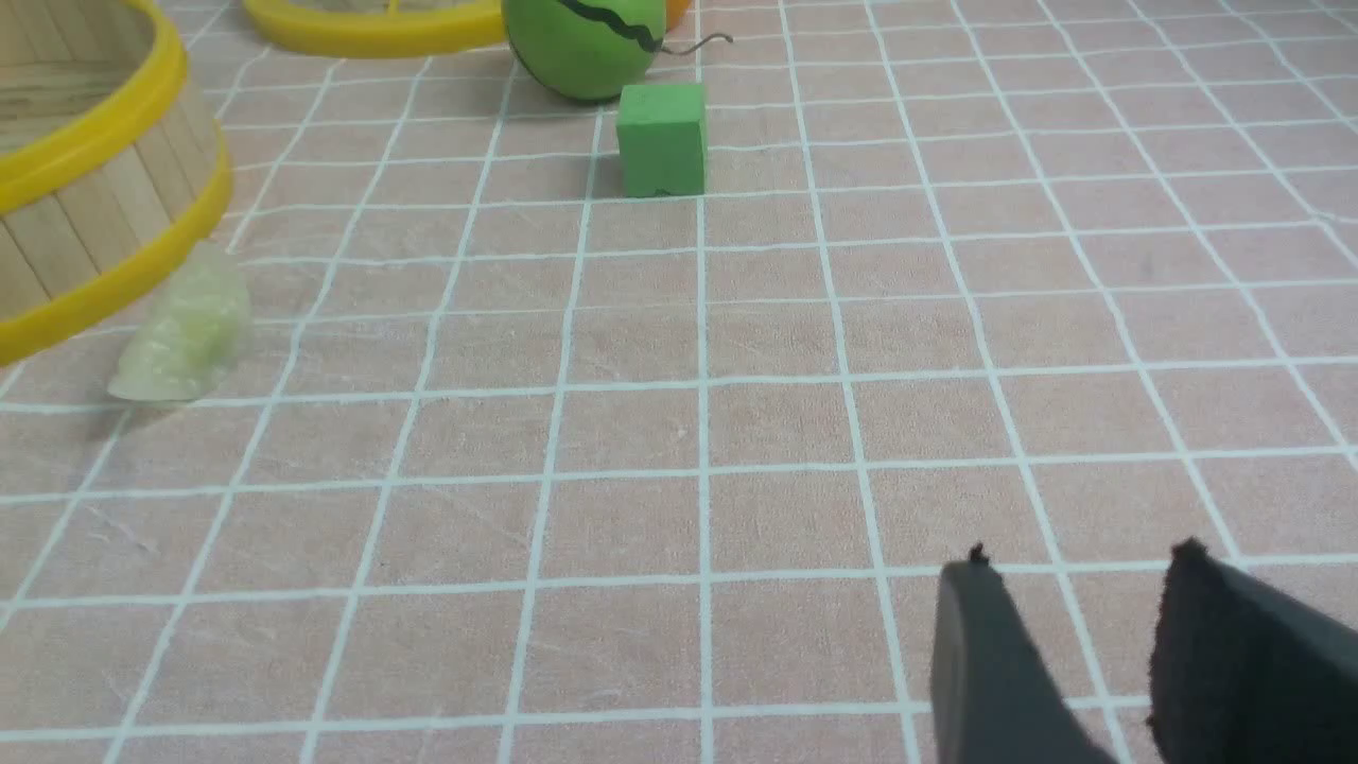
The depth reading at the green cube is 15.8 inches.
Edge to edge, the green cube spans 1.4 inches.
